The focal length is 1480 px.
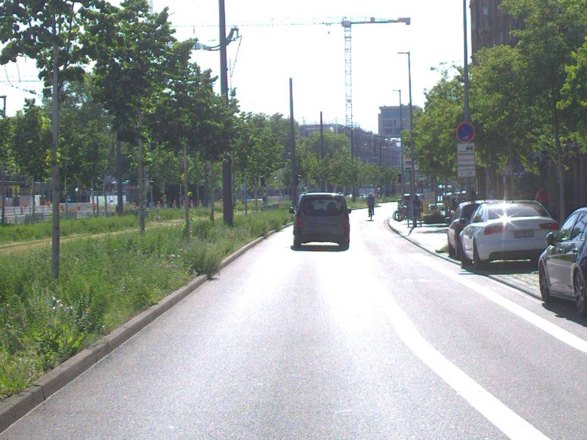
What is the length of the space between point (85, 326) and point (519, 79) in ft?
84.0

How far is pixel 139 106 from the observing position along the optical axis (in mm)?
28958

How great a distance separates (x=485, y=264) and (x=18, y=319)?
1947cm

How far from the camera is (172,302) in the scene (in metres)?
20.1

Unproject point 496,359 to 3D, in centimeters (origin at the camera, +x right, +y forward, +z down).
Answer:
(199, 1445, 136)

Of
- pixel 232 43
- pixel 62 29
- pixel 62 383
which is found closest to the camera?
pixel 62 383

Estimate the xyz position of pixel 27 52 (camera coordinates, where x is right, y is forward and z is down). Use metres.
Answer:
(-3.44, 19.29, -2.16)

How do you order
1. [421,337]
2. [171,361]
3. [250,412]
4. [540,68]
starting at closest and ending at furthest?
1. [250,412]
2. [171,361]
3. [421,337]
4. [540,68]

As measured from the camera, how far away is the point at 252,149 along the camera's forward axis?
195 ft

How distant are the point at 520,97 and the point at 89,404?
97.3 ft

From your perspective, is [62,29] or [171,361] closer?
[171,361]

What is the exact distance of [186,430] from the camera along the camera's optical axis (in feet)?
32.6

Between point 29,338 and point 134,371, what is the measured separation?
1905mm

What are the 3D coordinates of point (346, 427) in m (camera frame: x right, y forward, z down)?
(0.36, 10.08, 1.40)

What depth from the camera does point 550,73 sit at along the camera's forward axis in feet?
124

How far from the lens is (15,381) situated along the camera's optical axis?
35.7 feet

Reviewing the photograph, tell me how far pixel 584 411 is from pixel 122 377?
4070 mm

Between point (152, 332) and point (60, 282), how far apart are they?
121 centimetres

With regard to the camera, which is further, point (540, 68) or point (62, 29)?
point (540, 68)

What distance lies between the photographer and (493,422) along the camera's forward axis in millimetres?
10313

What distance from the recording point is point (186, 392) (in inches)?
463

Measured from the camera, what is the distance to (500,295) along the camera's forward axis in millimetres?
23182

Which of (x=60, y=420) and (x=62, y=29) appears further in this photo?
(x=62, y=29)
